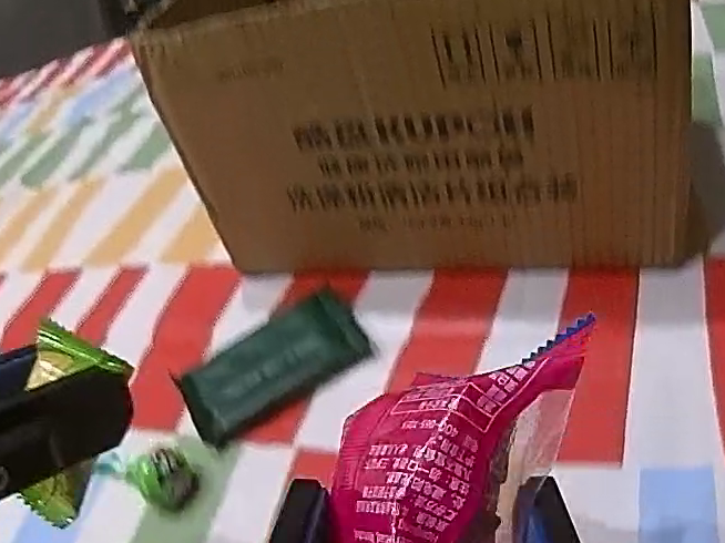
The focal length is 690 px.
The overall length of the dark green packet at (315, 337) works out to 8.8cm.
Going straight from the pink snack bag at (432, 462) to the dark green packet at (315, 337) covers 20.9cm.
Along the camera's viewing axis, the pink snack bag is 10.8cm out.
